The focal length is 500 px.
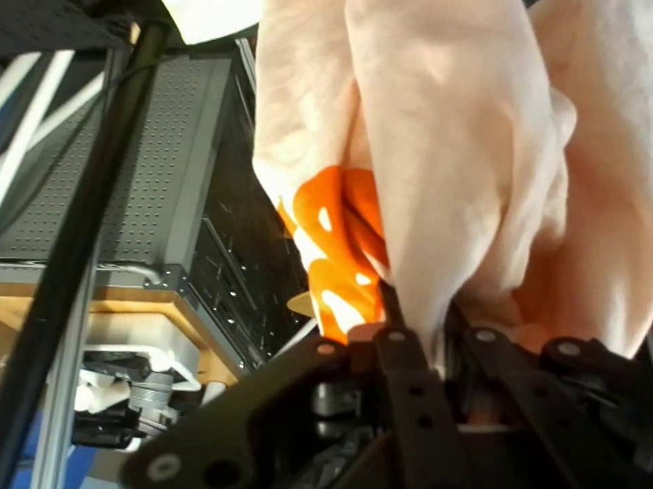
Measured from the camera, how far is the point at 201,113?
4.542 ft

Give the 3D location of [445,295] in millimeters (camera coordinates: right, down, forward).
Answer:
(33, 14, 140)

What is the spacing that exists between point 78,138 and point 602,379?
4.559 feet

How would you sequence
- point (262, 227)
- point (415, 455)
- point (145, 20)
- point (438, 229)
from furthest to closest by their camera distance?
point (262, 227), point (145, 20), point (438, 229), point (415, 455)

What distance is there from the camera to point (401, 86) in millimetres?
145

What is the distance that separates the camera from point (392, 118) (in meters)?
0.145

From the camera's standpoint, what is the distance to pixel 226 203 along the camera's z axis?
146.4 centimetres

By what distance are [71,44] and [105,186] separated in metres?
0.271

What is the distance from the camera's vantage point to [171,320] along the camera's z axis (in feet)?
3.827

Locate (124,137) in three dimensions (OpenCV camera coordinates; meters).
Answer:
(-0.179, -0.095, 0.442)

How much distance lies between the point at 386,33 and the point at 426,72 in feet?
0.056

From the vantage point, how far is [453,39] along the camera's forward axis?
0.465 feet

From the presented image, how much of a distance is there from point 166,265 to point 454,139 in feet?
3.548

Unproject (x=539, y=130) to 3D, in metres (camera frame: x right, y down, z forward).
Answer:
(0.059, -0.032, 0.139)

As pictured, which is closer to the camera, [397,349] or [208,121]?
[397,349]

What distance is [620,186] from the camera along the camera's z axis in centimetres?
16.2

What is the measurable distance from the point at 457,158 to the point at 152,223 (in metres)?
1.162

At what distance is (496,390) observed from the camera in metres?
0.109

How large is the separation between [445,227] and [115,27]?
1.733 ft

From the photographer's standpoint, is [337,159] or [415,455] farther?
[337,159]

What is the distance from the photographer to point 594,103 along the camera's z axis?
0.172 metres

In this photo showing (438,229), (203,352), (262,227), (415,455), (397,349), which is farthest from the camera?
(262,227)

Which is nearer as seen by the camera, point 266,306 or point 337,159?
point 337,159
